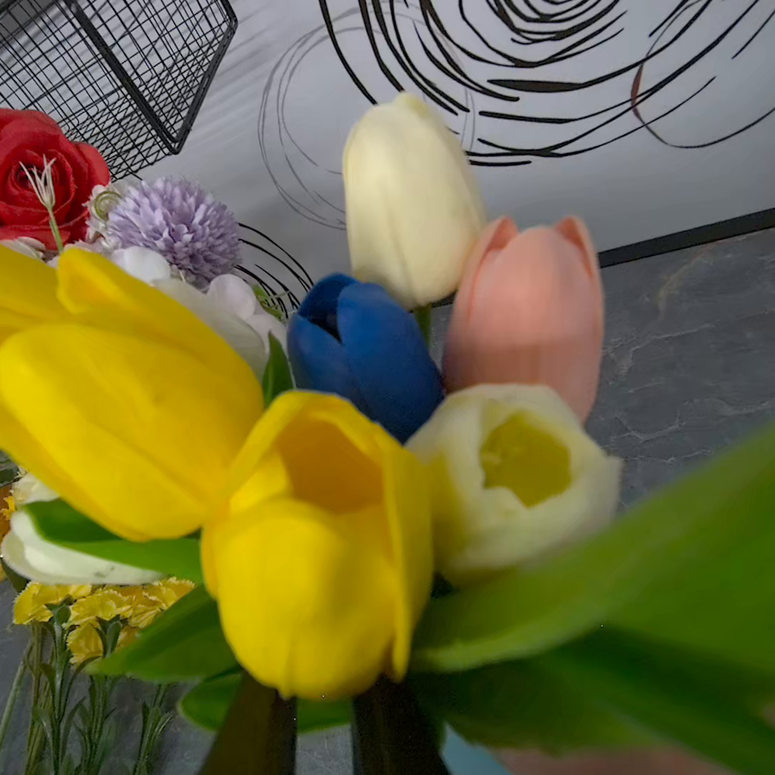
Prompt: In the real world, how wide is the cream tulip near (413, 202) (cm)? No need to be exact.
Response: 3 centimeters

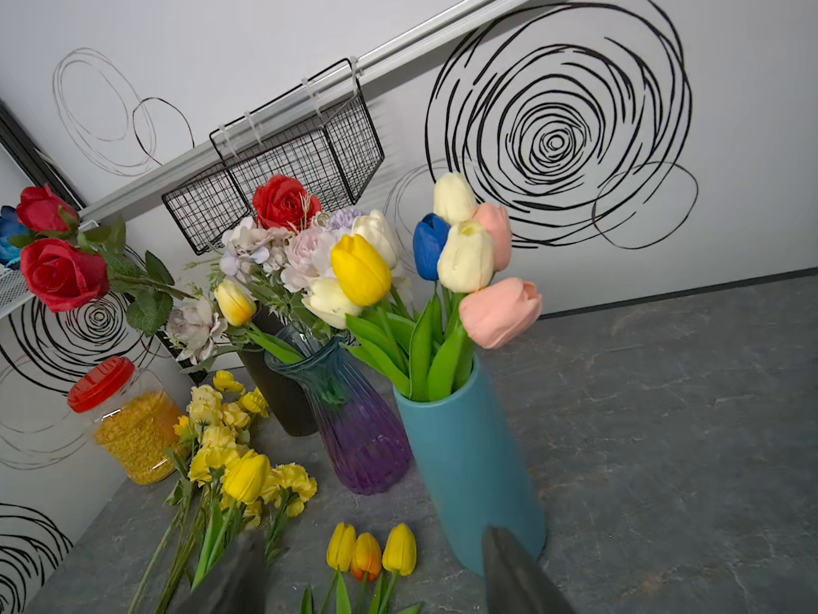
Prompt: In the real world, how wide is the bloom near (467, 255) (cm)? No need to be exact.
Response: 3 centimeters

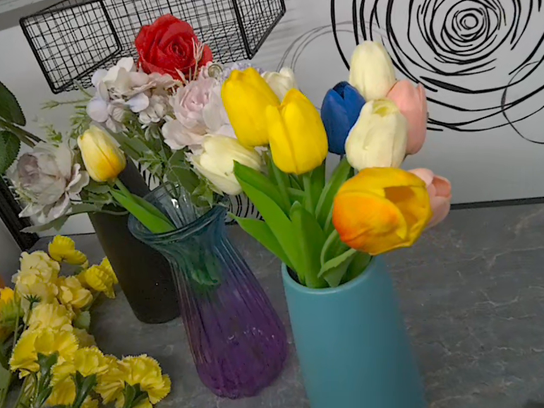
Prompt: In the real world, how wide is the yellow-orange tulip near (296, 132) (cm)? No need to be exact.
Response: 3 centimeters

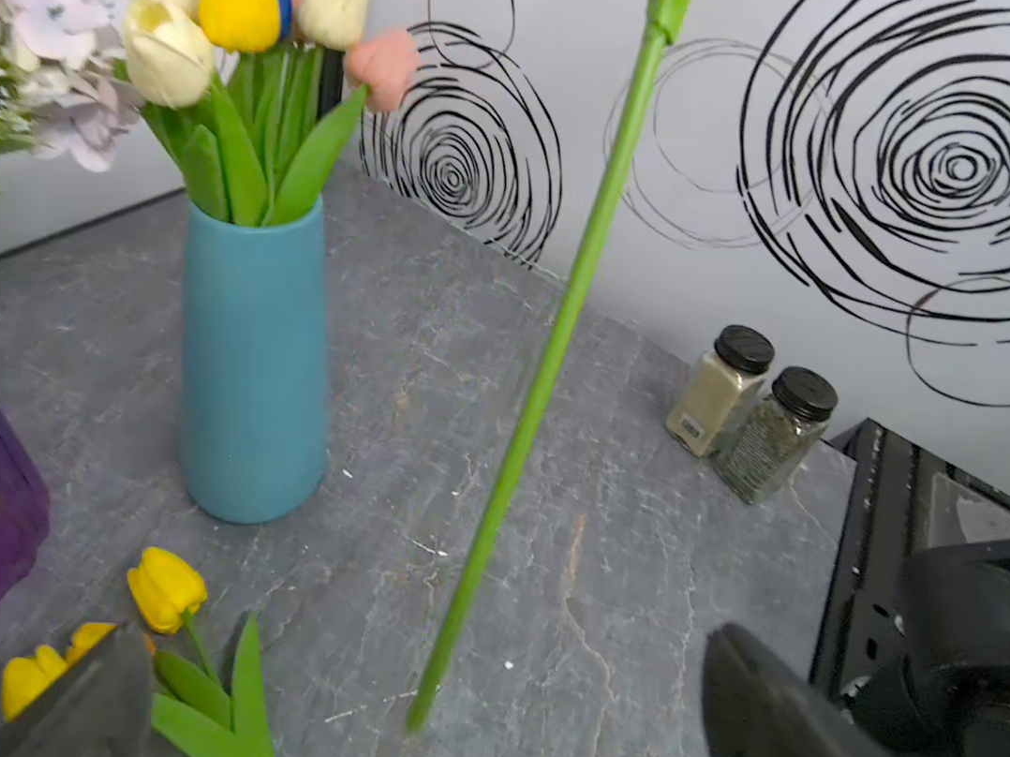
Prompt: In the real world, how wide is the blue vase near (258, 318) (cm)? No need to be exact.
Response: 8 centimeters

